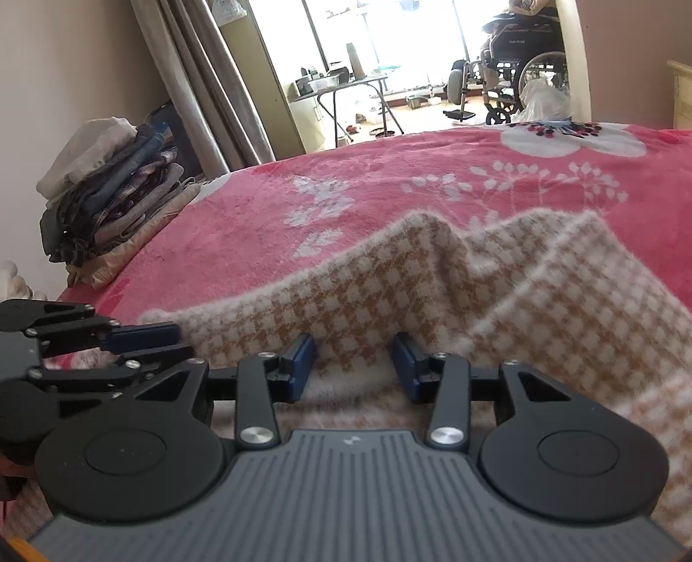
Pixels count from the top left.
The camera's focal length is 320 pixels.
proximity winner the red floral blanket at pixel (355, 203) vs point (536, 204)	Point (536, 204).
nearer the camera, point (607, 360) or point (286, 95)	Point (607, 360).
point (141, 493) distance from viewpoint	0.04 m.
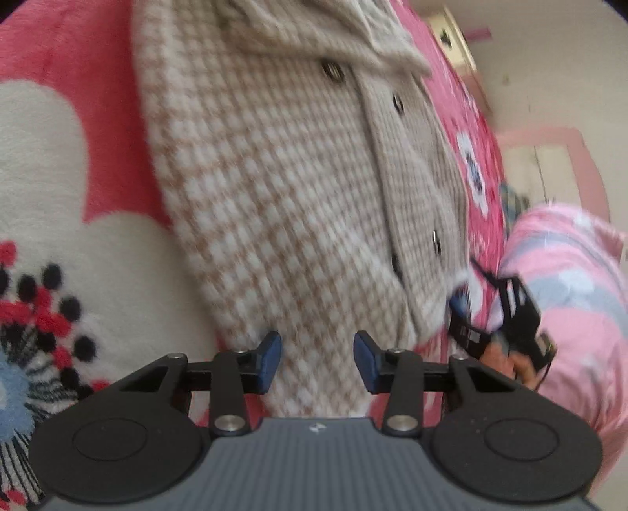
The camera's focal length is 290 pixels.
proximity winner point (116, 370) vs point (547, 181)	Point (116, 370).
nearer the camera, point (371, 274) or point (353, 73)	Point (371, 274).
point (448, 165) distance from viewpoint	0.39 m.
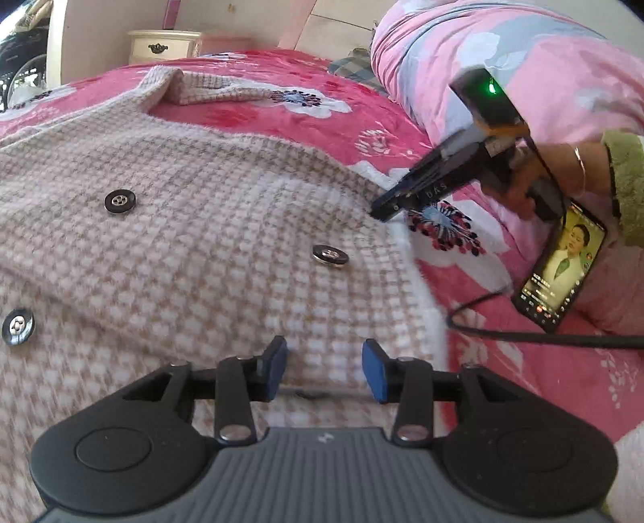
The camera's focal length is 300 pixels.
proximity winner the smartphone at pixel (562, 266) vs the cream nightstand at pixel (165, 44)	The smartphone.
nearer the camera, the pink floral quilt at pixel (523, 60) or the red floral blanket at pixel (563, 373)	The red floral blanket.
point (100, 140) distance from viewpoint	0.23 m.
